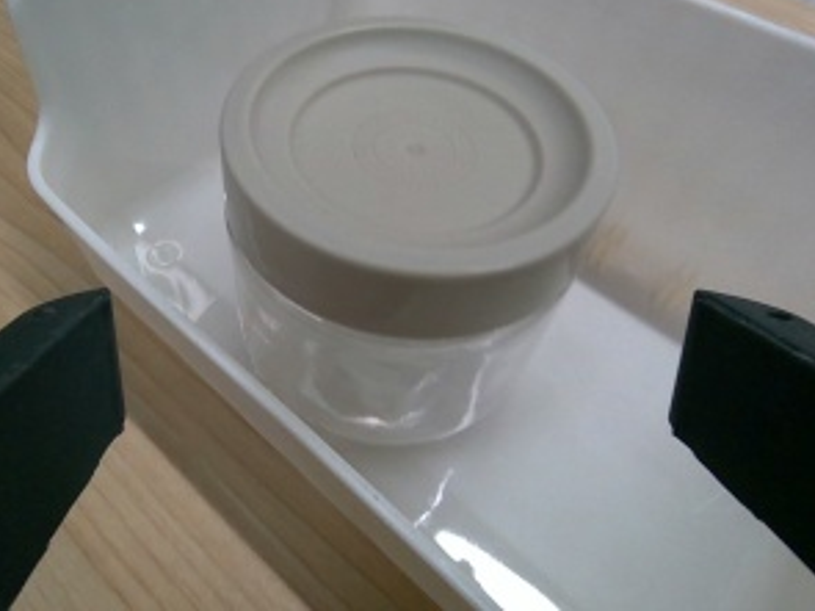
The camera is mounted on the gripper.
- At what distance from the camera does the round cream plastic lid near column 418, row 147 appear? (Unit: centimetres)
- around 12.5 centimetres
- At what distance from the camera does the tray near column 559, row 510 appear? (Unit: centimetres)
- around 16.3 centimetres
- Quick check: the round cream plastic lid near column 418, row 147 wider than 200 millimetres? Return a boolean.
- false
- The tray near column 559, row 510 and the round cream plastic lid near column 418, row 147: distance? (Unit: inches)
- around 4.2 inches
